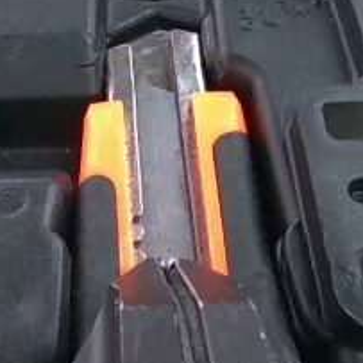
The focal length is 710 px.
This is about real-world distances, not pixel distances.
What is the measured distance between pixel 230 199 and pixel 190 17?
48 millimetres

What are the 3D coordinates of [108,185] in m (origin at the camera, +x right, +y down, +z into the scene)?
(-0.012, 0.001, 0.116)

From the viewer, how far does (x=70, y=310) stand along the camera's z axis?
0.338ft

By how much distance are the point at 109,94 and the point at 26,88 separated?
1.6cm

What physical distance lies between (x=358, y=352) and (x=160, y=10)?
0.08m

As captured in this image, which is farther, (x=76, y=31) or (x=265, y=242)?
(x=76, y=31)

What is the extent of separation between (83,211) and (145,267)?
2.1 cm

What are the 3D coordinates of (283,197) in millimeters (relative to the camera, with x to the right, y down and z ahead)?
(16, 3, 114)

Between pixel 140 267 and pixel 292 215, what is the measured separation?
0.03m

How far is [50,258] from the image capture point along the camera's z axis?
0.11m

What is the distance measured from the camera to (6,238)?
10.7 cm

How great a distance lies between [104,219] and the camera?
0.365ft

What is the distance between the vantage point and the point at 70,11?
0.14 m

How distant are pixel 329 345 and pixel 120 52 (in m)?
0.07

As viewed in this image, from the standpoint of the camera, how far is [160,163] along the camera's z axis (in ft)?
0.40

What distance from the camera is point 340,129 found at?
4.79 inches

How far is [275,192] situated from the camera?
0.381ft

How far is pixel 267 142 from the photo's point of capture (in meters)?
0.12

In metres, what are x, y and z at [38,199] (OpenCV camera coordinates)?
(-0.023, 0.003, 0.112)
